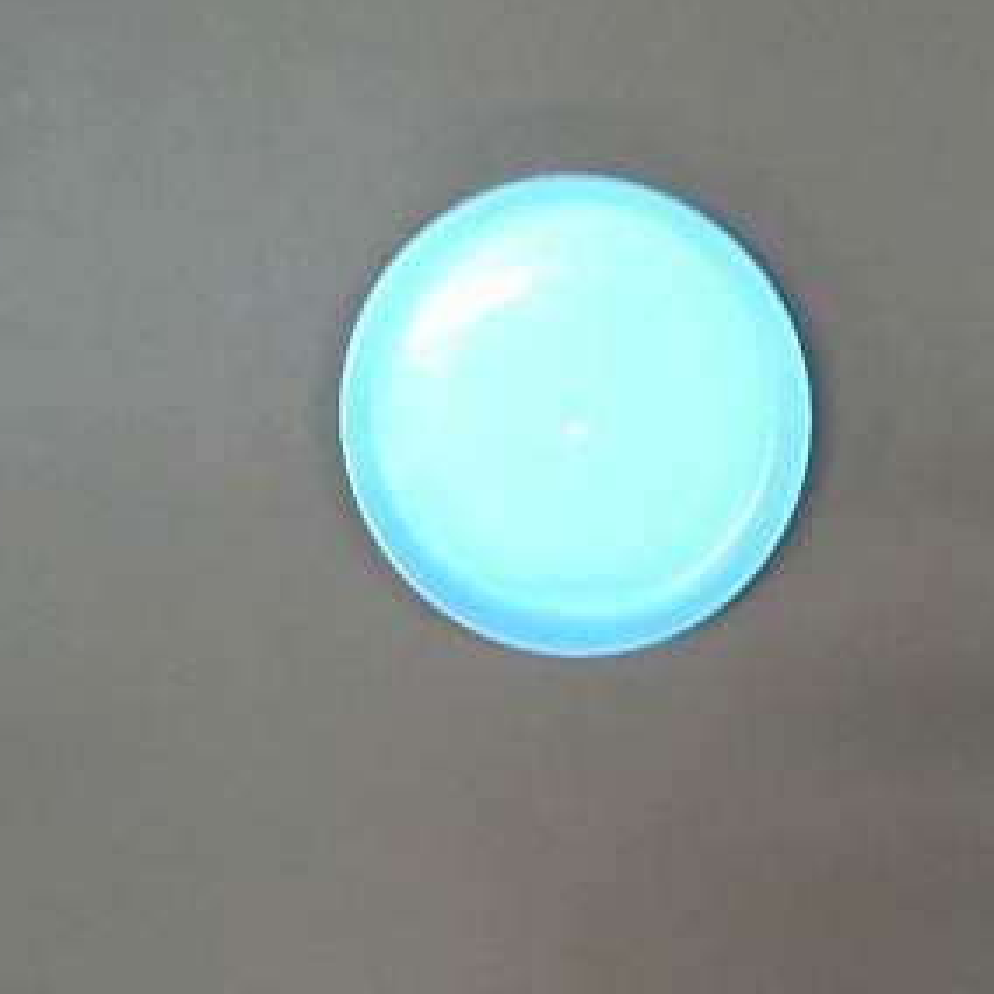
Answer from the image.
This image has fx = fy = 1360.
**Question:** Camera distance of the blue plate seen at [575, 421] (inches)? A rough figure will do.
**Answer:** 22 in.

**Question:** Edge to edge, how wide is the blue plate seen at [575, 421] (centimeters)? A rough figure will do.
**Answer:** 19 cm.

